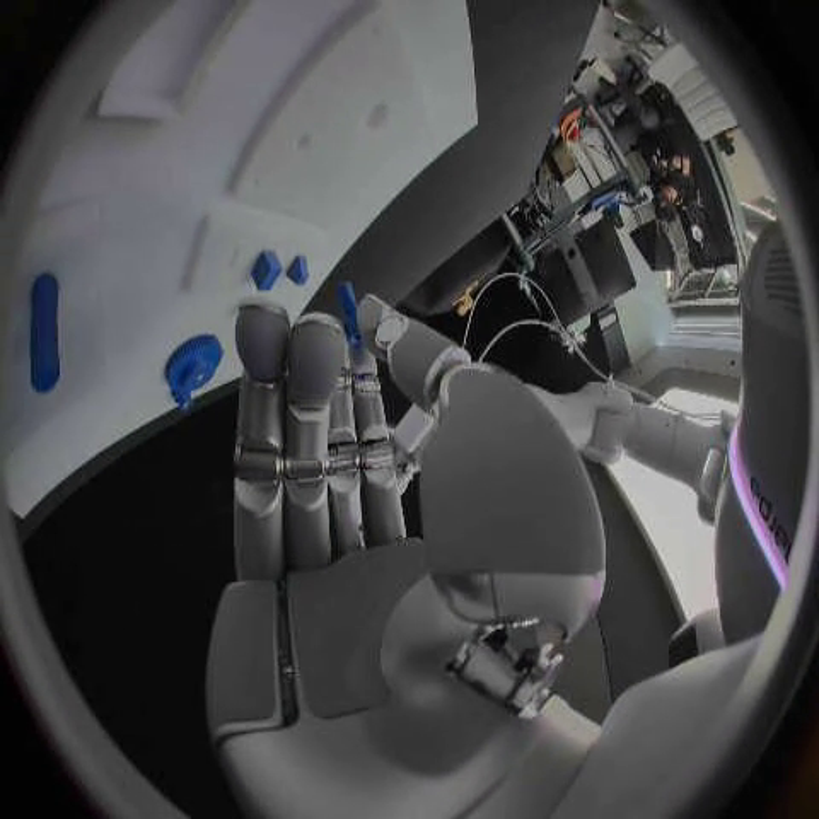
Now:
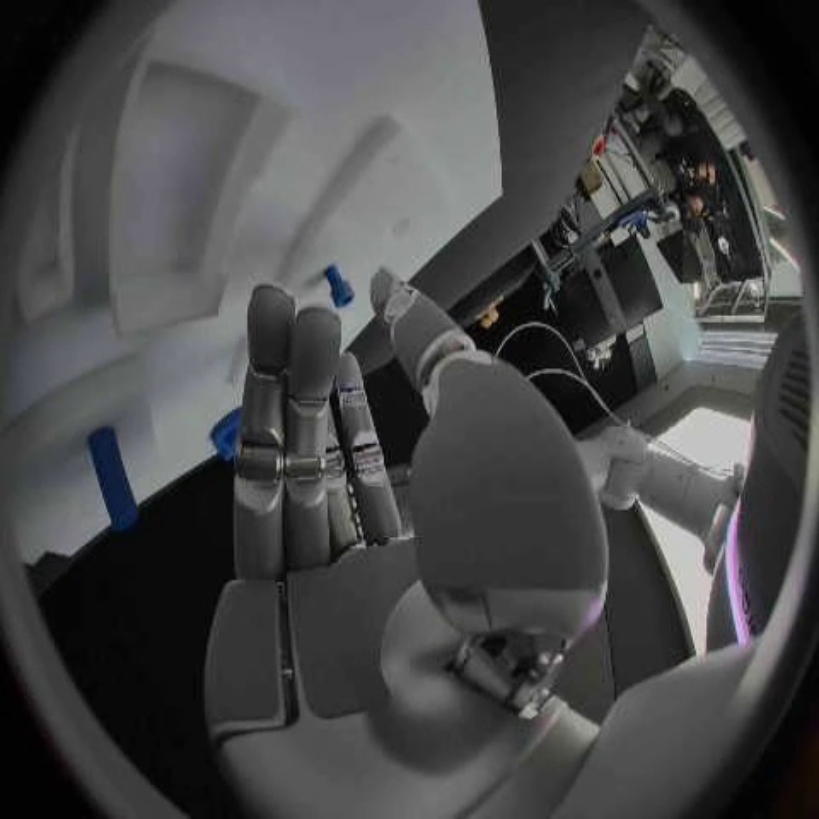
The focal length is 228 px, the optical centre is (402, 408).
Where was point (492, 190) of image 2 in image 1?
[466, 117]
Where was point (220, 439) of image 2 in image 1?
[175, 376]
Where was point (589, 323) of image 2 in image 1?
[563, 302]
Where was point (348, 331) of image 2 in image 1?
[319, 264]
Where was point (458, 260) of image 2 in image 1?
[432, 206]
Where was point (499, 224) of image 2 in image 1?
[473, 170]
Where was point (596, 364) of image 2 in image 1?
[569, 347]
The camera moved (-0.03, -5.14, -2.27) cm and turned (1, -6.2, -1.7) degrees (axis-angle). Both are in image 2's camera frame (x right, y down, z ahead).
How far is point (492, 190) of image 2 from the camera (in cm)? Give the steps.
Same point in image 1: (466, 117)
Lens distortion: too large to triangulate
Depth by eye ≈ 15.4 cm
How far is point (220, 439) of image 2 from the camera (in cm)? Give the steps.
Same point in image 1: (175, 376)
Lens distortion: too large to triangulate
Depth by eye ≈ 18.9 cm
